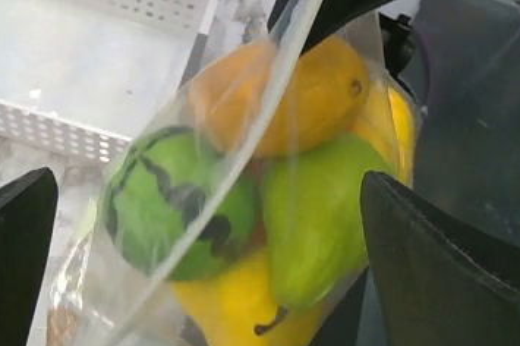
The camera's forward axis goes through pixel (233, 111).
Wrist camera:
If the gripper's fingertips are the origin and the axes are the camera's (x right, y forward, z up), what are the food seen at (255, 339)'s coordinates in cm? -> (1.7, 10.9, -8.4)
